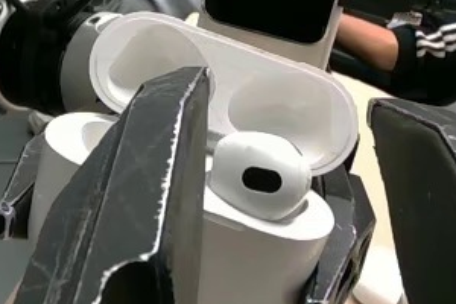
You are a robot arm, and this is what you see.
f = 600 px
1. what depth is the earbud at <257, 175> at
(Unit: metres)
about 0.119 m
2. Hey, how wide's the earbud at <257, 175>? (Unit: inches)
about 0.8 in
